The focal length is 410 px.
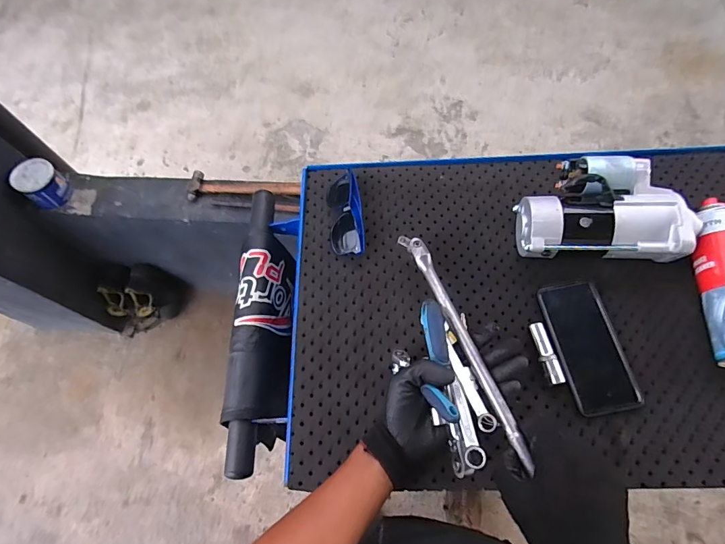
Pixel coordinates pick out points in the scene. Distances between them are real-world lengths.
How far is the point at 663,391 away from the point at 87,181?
146.8 centimetres

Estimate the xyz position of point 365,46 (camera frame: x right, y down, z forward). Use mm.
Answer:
(15, -1234, 2266)

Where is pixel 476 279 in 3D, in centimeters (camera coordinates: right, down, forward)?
(16.1, 1.0, 58.3)

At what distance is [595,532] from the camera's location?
0.345 metres

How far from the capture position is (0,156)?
1133 millimetres

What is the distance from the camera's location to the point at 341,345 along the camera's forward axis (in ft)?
1.801

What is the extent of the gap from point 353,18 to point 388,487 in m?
2.617

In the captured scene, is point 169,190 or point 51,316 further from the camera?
point 51,316

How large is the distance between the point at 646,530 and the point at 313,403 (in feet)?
4.403

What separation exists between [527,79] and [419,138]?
26.65 inches

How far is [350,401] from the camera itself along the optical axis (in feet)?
1.716

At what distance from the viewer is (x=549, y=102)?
203.2 centimetres

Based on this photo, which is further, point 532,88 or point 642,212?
point 532,88

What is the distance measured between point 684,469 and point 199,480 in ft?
4.505

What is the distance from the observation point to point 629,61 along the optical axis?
2036 millimetres

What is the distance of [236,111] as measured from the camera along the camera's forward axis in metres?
2.135

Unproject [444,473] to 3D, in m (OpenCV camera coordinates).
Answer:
(0.097, 0.238, 0.488)

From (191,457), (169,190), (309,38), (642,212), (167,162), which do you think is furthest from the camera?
(309,38)

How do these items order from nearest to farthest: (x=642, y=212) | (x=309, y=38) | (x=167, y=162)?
1. (x=642, y=212)
2. (x=167, y=162)
3. (x=309, y=38)

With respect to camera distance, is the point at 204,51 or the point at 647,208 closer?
the point at 647,208

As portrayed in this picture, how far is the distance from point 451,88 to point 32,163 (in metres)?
1.744

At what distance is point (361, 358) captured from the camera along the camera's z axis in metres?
0.543

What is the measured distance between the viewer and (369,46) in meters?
2.256
